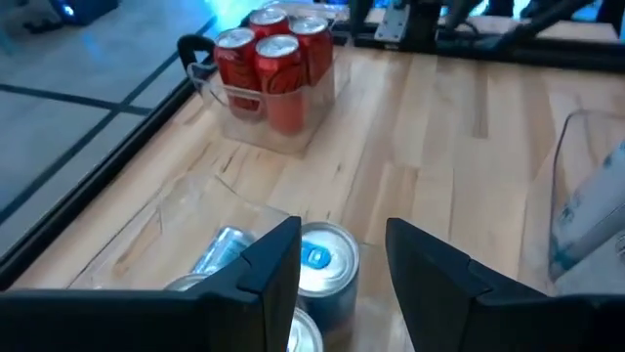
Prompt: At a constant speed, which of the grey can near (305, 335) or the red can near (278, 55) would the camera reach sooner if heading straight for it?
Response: The grey can.

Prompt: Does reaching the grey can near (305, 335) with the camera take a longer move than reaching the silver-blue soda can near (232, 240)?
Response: No.

